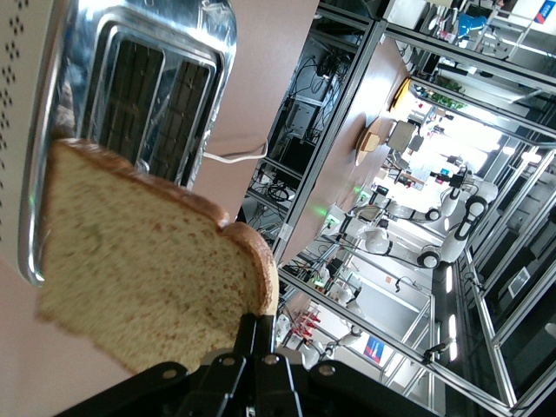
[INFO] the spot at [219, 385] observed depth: 10.1 cm
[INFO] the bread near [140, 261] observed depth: 18.4 cm
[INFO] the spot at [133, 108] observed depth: 23.2 cm
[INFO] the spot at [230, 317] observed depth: 16.5 cm
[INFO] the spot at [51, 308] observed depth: 21.3 cm
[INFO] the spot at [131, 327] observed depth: 19.2 cm
